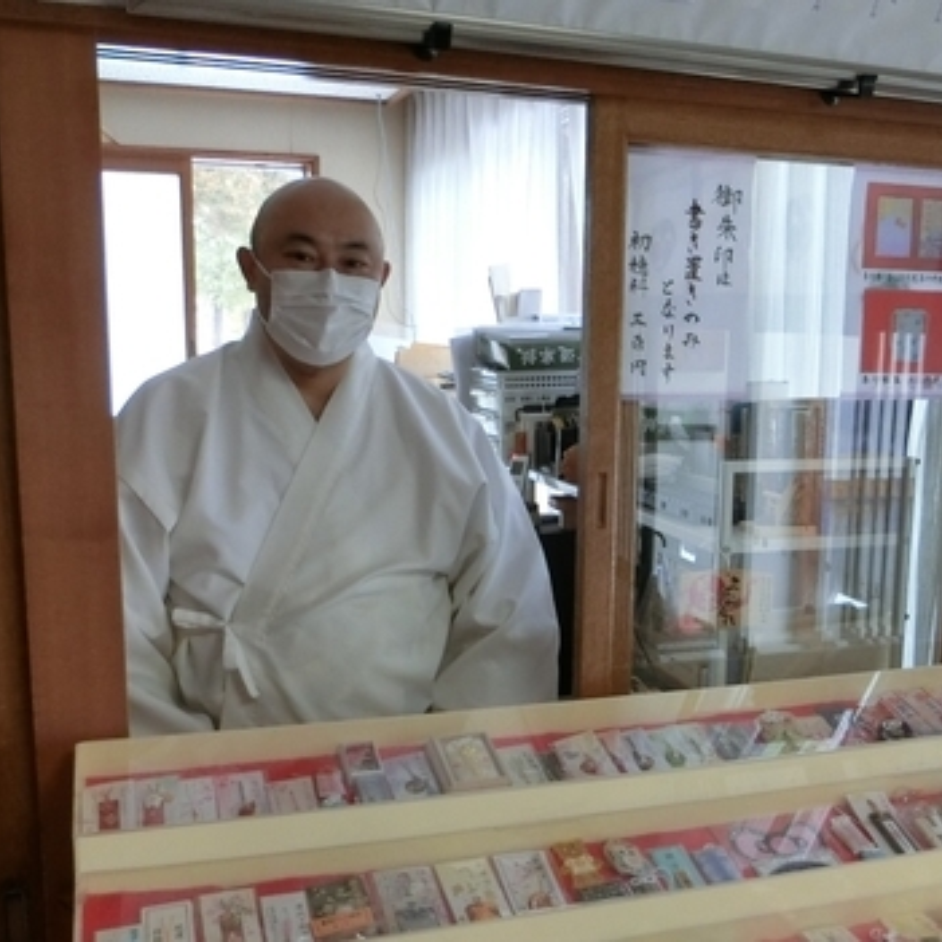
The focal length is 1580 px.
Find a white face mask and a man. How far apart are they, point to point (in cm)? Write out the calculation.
White face mask: at (320, 312), depth ≈ 241.3 cm
Man: at (320, 511), depth ≈ 242.2 cm
Gap in the image plane ≈ 30.3 cm
Depth gap = 242.2 - 241.3 = 0.9 cm
Total distance = sqrt(gap in the image plane^2 + depth gap^2) = sqrt(30.3^2 + 0.9^2) = 30.3 cm
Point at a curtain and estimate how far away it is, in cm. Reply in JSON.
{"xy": [492, 205], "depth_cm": 471.8}
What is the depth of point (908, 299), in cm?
257.8
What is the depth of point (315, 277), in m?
2.42
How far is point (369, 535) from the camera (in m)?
2.45
